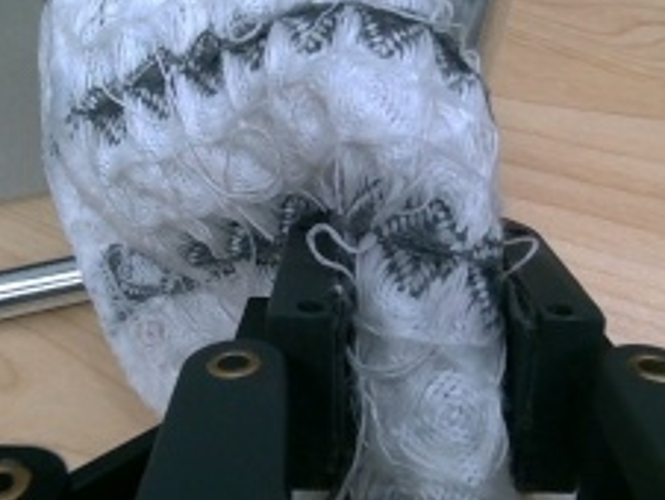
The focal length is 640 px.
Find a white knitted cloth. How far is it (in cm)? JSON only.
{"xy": [266, 92], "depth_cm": 8.1}
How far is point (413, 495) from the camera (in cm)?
7.6
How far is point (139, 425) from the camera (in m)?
0.12
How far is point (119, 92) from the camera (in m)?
0.09
